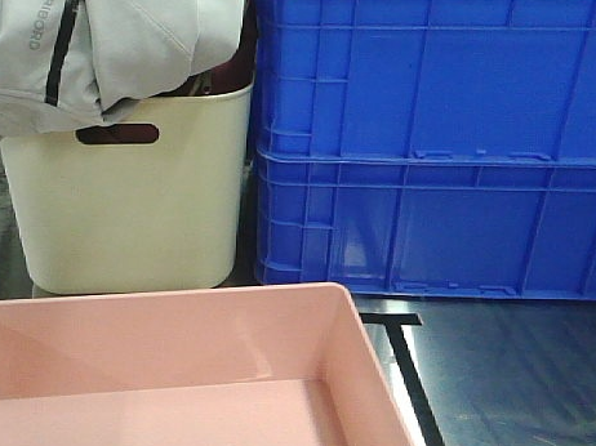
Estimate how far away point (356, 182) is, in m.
0.627
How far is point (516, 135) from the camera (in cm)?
60.5
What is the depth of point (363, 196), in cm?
63.8
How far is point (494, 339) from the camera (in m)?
0.632
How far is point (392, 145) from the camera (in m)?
0.611
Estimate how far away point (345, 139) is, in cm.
60.5
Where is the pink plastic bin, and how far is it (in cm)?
(287, 379), 57.4 cm
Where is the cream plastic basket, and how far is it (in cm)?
(149, 197), 62.6 cm
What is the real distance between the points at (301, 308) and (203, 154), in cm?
17.1
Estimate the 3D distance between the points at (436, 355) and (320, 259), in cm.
14.6
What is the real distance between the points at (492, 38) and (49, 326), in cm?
46.2
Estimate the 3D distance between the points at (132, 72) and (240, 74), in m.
0.157
